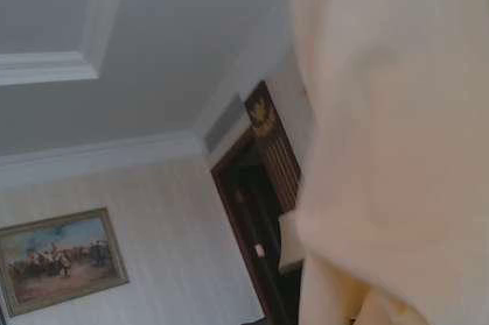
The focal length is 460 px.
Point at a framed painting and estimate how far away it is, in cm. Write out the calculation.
Location: (57, 256)
Edges: (44, 219), (68, 300)
Size in pixels = √((68 - 44)² + (300 - 219)²) = 84 px
True size ≈ 61.3 cm
Depth = focal length · true size / size in pixels = 460 · 61.3 / 84 = 335.7 cm
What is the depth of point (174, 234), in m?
3.77
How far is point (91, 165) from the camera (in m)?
3.61
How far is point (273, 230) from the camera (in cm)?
397.8
